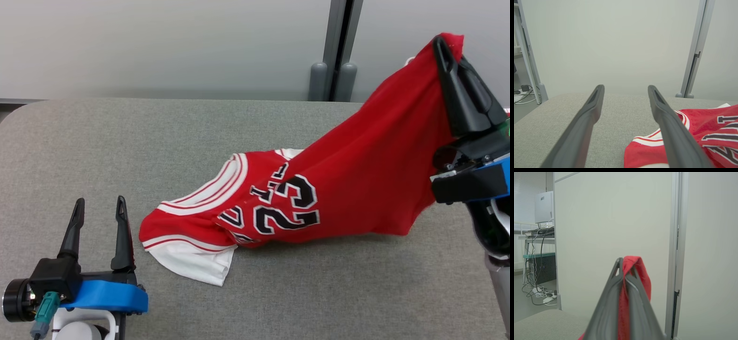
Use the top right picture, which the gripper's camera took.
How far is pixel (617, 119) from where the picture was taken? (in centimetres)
31.4cm
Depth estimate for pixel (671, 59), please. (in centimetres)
63.3cm
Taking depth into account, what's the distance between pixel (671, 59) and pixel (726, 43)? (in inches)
11.4in
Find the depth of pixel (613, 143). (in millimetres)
246mm
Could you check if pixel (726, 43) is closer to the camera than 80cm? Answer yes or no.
yes
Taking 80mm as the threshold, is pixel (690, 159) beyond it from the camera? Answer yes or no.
no
